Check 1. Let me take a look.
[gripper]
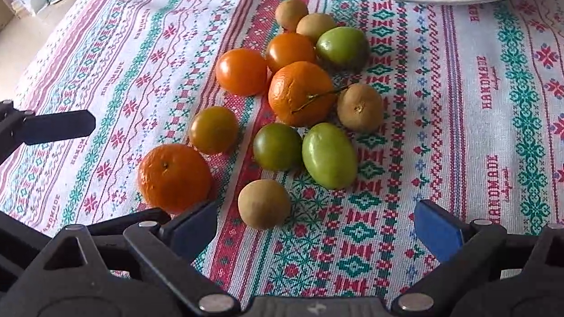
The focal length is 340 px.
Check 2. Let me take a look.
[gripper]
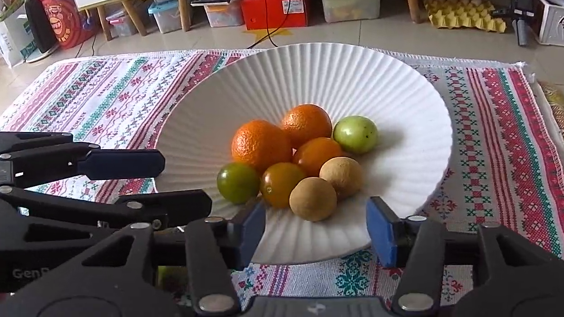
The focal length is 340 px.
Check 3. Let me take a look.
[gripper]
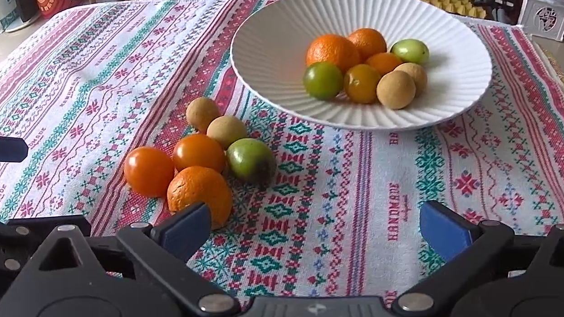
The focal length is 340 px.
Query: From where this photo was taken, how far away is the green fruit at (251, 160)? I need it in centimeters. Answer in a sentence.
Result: It's roughly 20.1 cm from the lens.
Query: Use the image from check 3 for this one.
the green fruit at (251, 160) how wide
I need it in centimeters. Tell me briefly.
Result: Maybe 3.2 cm.
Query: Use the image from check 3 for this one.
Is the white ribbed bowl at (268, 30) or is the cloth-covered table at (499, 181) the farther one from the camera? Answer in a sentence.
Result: The white ribbed bowl is farther.
